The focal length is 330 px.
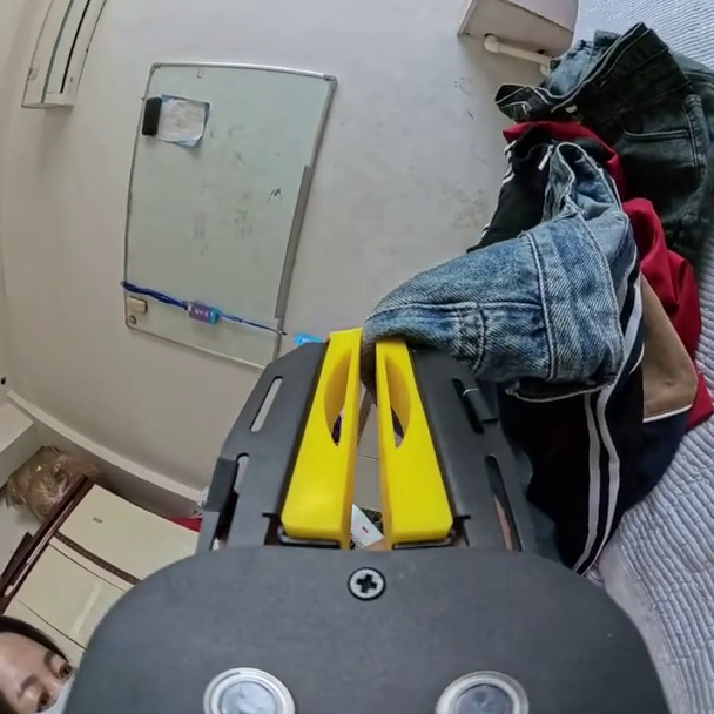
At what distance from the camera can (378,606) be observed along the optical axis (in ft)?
0.147

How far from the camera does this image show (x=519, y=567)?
47 millimetres

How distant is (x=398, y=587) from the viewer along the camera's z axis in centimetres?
4.7

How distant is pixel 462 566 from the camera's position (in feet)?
0.161

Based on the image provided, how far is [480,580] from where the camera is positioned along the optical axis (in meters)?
0.047

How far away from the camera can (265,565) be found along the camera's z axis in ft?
0.165
